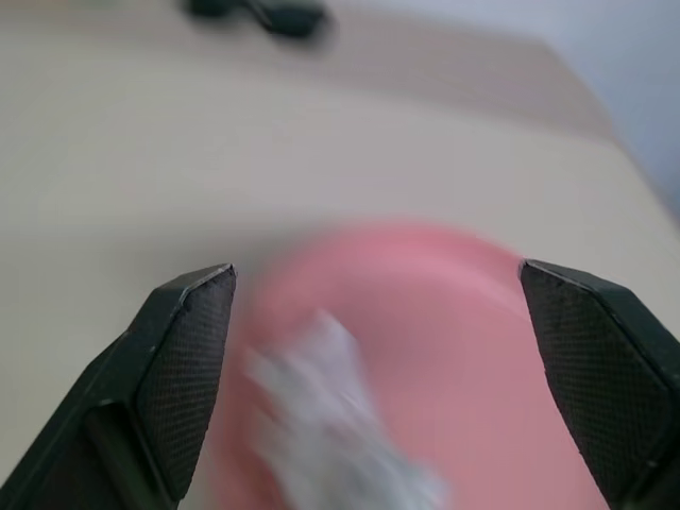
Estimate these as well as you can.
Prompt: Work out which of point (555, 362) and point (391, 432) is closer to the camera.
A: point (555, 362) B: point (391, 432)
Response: A

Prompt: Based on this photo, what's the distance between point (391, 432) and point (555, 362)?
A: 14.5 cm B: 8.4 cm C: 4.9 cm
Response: B

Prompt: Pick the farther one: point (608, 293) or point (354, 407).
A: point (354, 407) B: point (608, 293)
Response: A

